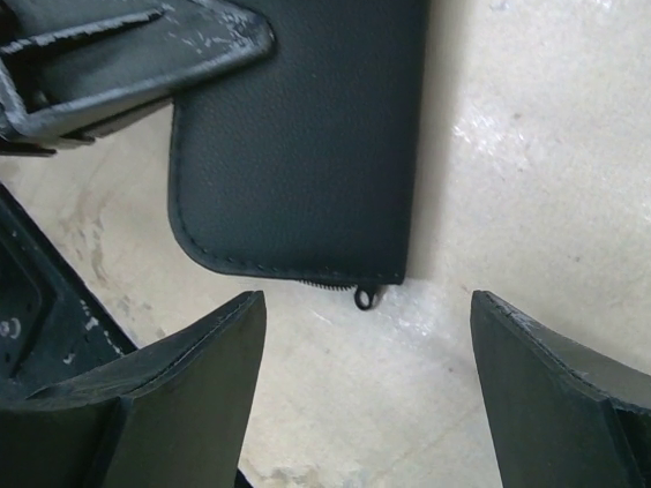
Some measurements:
### The black case at <292, 167> within 94 millimeters of the fingers' ends?
Yes

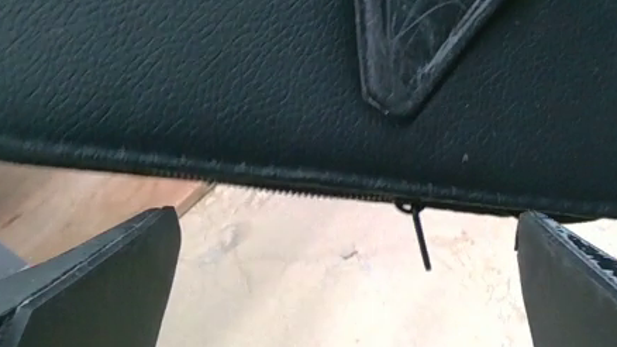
### The black case at <100, 7> within 95 millimeters of the fingers' ends?
Yes

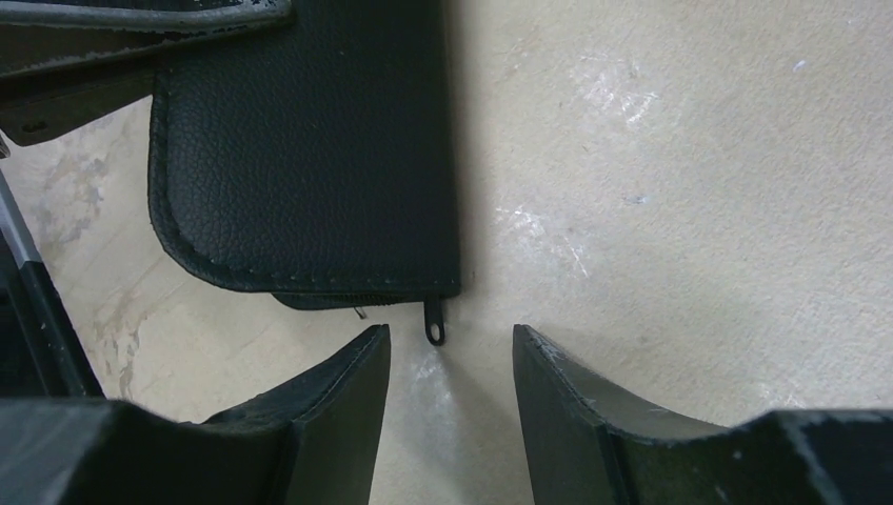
### The black case at <302, 183> within 84 millimeters of the fingers' ends?
Yes

